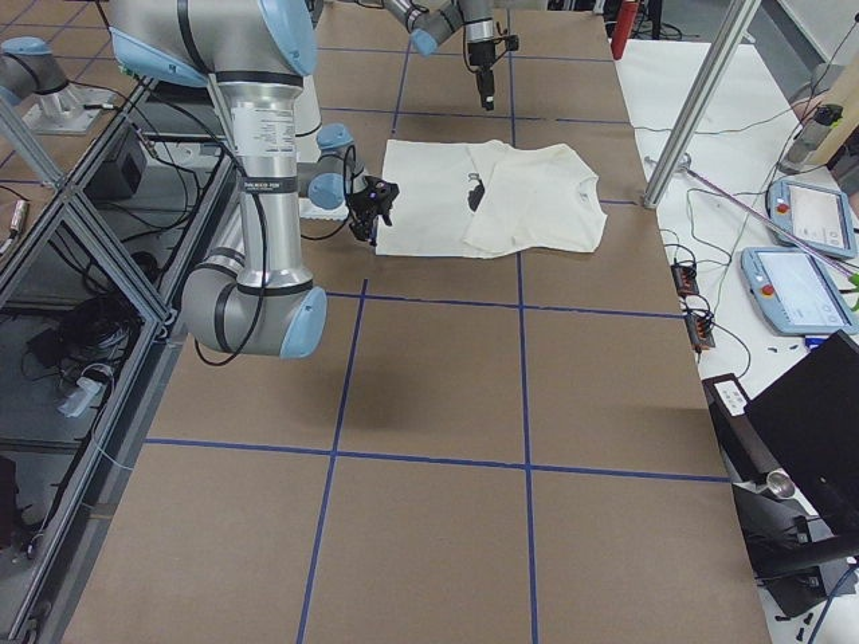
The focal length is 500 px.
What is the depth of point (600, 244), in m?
1.357
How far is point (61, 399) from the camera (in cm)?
185.1
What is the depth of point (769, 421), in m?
0.961
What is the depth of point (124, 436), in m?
1.909
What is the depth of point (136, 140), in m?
1.847
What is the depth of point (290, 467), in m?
1.006
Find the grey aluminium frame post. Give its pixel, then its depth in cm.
(736, 27), 102.7 cm
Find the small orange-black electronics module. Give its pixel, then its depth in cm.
(685, 278), 138.2 cm
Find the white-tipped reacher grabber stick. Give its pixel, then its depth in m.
(686, 163), 1.696 m
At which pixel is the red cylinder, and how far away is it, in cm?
(627, 20), 199.0 cm
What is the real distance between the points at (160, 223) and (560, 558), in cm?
234.8
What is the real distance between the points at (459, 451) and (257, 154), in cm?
67.9
